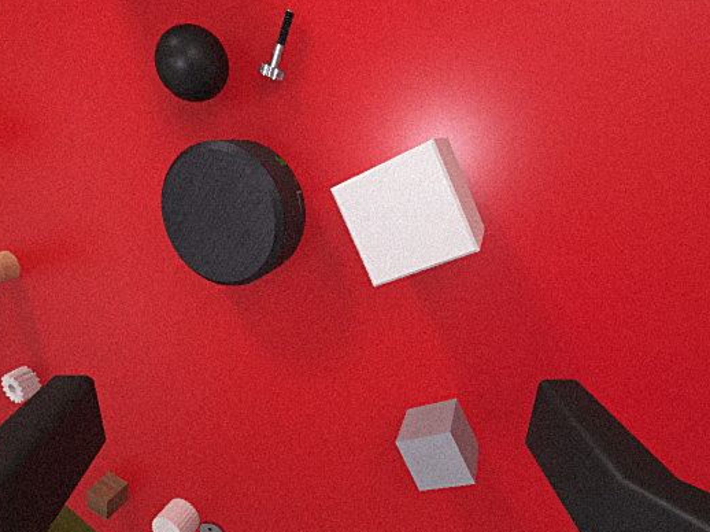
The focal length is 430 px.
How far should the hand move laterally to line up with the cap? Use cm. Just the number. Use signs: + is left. 12
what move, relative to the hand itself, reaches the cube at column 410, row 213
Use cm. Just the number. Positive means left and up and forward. -4, 3, 10
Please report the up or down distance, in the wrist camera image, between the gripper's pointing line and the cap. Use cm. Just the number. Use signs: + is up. -27
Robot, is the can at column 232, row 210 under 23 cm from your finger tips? yes
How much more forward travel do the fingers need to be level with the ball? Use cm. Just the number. 16
